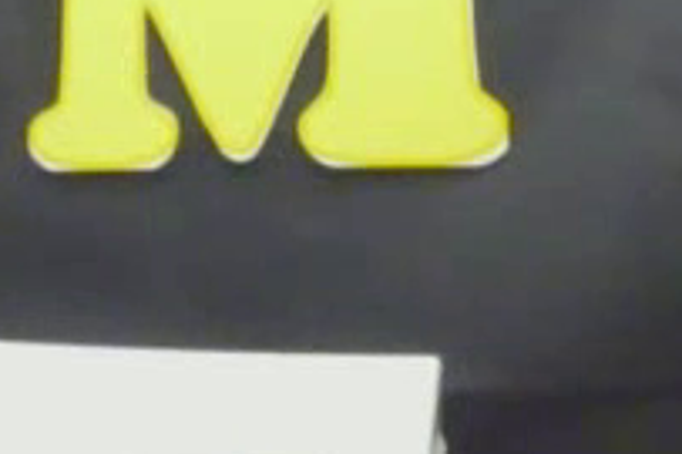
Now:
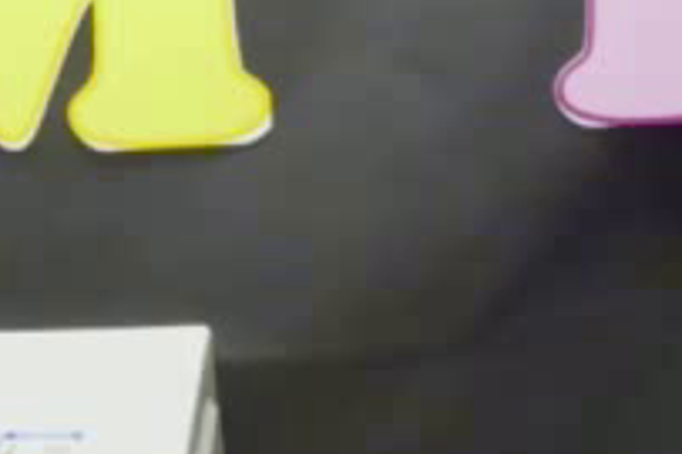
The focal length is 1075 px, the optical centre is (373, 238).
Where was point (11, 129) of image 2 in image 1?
[237, 139]
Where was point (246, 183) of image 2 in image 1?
[481, 205]
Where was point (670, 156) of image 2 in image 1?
out of view
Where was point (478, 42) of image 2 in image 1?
out of view
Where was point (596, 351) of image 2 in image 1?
out of view
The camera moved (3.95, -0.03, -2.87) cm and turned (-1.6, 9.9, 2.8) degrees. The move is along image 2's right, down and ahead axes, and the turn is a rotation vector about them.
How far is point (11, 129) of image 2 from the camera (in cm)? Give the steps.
Match in image 1: (237, 139)
Lens distortion: too large to triangulate
Estimated depth ≈ 78.9 cm
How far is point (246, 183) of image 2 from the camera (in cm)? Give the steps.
Match in image 1: (481, 205)
Lens distortion: too large to triangulate
Estimated depth ≈ 80.8 cm
